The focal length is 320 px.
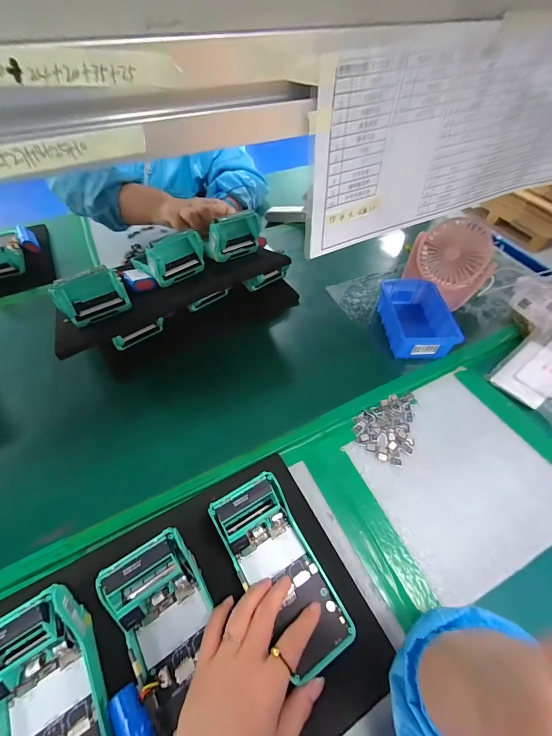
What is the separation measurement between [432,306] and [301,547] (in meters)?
0.444

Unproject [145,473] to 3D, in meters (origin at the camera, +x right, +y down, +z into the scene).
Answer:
(-0.187, 0.151, 0.455)

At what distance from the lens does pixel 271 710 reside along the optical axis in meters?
0.247

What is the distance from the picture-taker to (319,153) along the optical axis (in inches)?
7.07

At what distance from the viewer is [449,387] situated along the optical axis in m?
0.507

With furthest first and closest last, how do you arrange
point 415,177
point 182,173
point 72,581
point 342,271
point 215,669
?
point 182,173
point 342,271
point 72,581
point 215,669
point 415,177

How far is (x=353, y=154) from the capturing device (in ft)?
0.623

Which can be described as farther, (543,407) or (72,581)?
(543,407)

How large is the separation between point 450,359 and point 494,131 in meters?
0.386

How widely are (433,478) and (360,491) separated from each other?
103mm

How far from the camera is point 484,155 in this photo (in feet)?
0.794

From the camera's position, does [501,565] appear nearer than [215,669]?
No

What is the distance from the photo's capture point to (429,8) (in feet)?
0.528

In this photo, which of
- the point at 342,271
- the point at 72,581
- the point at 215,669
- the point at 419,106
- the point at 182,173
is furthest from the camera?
the point at 182,173

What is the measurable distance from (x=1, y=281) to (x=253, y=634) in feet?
2.498

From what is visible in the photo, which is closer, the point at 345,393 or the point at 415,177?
the point at 415,177

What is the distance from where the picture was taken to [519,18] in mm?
182

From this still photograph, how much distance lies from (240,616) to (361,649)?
11.8cm

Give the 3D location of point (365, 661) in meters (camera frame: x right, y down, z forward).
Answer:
(0.081, 0.266, 0.288)

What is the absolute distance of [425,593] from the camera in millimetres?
345

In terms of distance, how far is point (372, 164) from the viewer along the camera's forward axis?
0.657ft

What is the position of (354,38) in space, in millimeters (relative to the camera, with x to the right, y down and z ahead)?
(37, -156, 150)

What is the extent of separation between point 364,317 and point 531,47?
400mm
